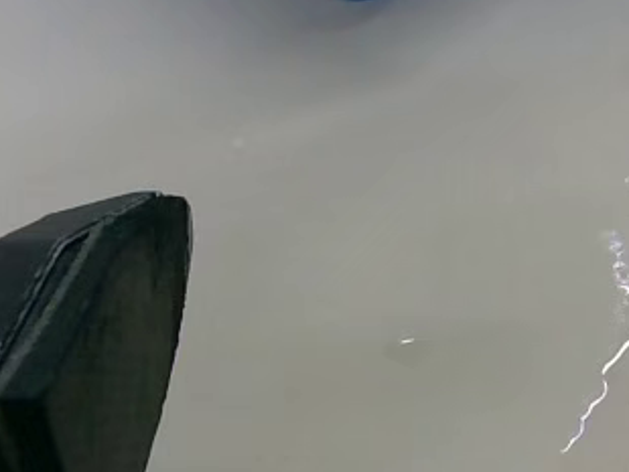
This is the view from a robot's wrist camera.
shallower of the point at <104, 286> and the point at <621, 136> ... The point at <104, 286>
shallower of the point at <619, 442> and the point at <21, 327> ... The point at <21, 327>
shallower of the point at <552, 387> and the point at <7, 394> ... The point at <7, 394>
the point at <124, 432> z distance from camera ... 7.6 cm
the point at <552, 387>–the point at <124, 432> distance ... 12.2 cm
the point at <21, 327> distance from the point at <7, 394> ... 0.7 cm
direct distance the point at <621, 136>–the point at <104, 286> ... 16.9 cm
